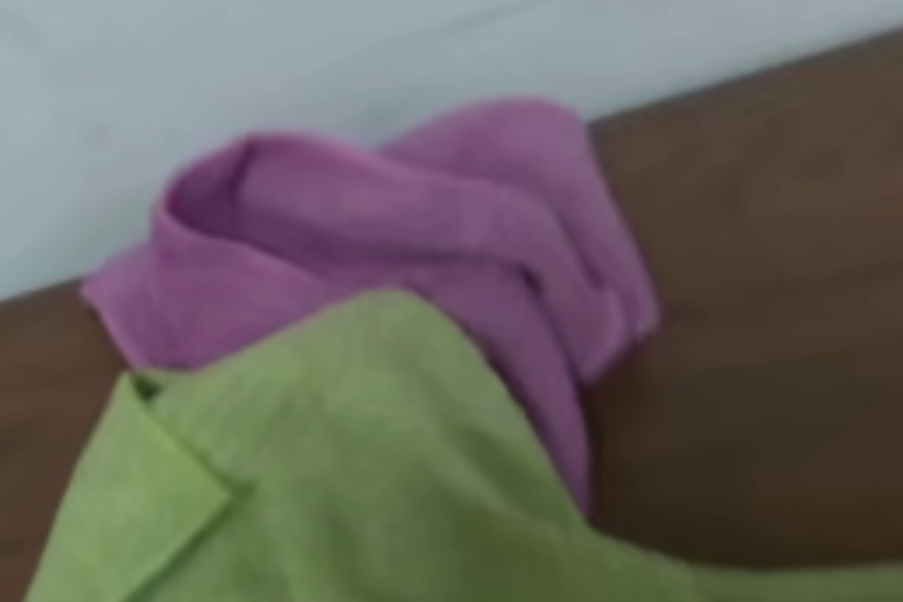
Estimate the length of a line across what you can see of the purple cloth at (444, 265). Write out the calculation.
Real size ≈ 15.4 cm
Endpoints: (176, 182), (647, 329)
Apparent size = √((647 − 176)² + (329 − 182)²) = 493 px
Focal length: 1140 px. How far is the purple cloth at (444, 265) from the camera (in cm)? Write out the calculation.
Distance from the camera = focal length × real size / apparent size = 1140 × 15.4 / 493 = 35.6 cm
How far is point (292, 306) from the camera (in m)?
0.359
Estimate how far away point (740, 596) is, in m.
0.282
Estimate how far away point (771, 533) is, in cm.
30.0
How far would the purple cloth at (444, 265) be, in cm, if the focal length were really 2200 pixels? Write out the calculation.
Distance from the camera = focal length × real size / apparent size = 2200 × 15.4 / 493 = 68.7 cm
